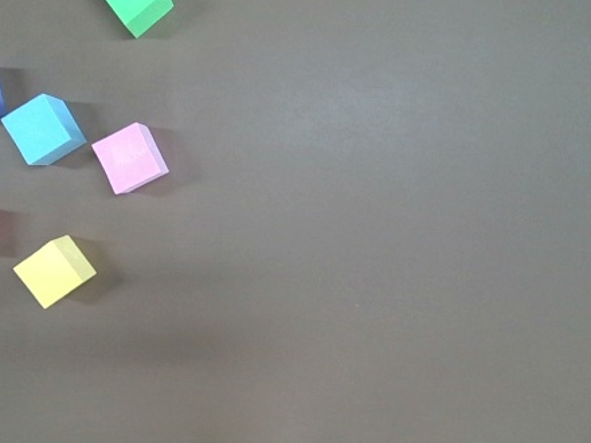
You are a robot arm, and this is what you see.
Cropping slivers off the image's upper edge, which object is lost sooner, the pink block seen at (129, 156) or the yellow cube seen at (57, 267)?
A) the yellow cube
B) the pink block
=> B) the pink block
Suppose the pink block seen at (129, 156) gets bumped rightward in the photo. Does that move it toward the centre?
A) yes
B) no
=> A) yes
